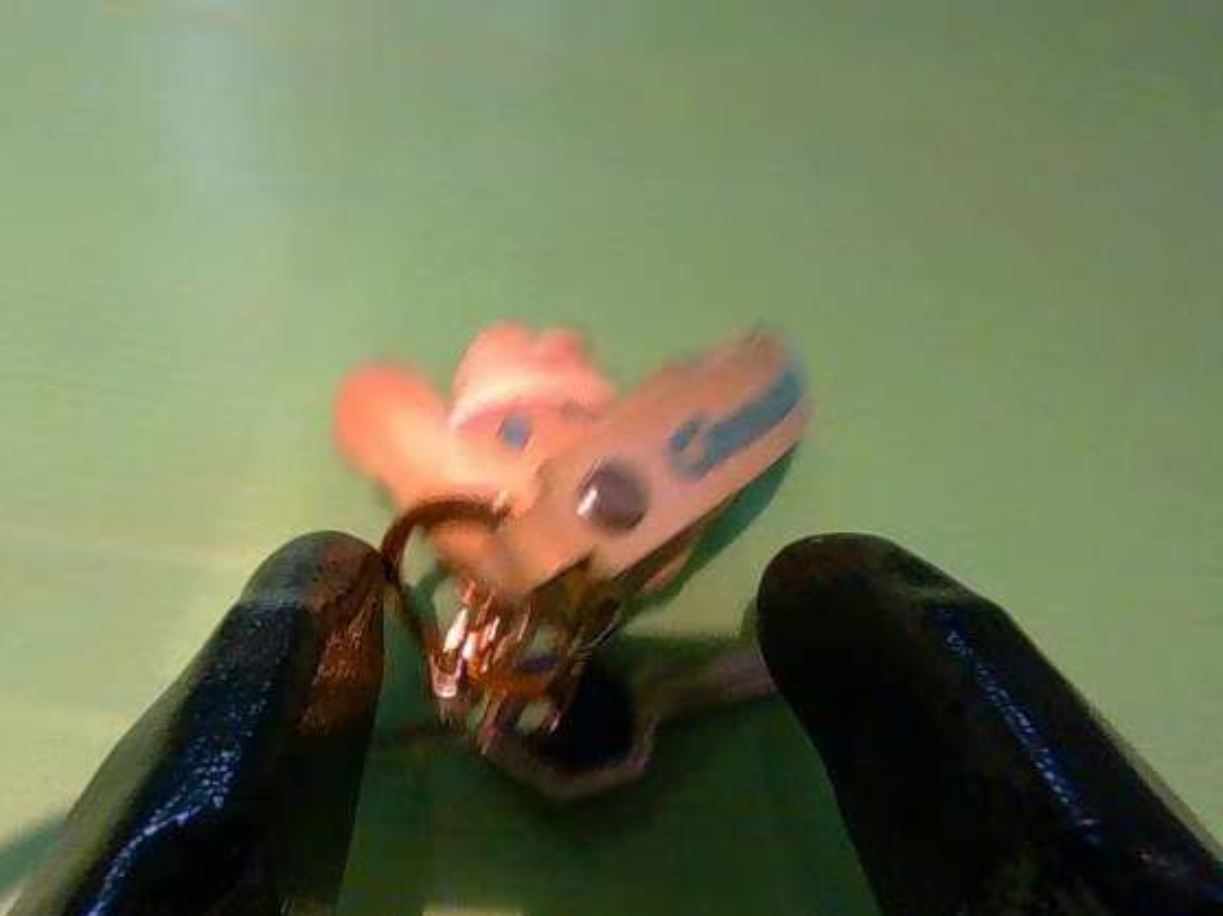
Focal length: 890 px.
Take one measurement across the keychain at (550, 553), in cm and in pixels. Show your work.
True size ≈ 4.6 cm
Edges: (399, 608), (754, 481)
Size in pixels = √((754 − 399)² + (608 − 481)²) = 377 px
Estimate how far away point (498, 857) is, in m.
0.099
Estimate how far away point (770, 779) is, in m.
0.103
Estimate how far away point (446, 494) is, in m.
0.111
